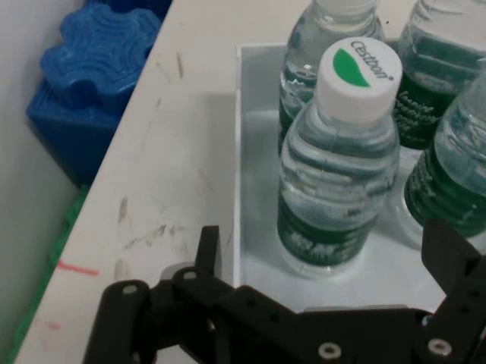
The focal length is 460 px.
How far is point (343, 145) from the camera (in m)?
0.203
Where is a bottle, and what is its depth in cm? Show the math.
Pixel: (342, 148)
Edges: (282, 152), (398, 161)
Apparent size = sqrt((398 - 282)**2 + (161 - 152)**2) = 116 px
True size ~ 5.5 cm
Depth = focal length * true size / apparent size = 460 * 5.5 / 116 = 21.8 cm
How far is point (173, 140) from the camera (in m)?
0.407
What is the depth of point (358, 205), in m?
0.228
